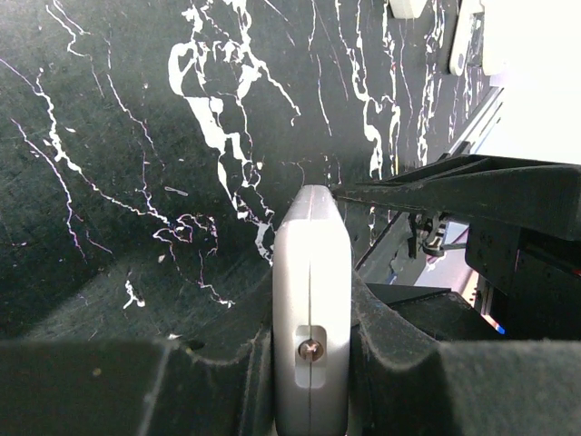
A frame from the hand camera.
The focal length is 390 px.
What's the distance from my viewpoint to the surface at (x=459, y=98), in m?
About 0.483 meters
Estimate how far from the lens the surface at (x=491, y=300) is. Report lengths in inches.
About 7.6 inches
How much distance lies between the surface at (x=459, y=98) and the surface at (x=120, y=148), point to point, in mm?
About 449 millimeters
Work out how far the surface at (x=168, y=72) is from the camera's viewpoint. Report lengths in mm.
About 161 millimeters
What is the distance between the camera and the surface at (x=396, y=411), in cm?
About 5.2 centimeters
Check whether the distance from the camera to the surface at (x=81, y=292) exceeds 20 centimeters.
No
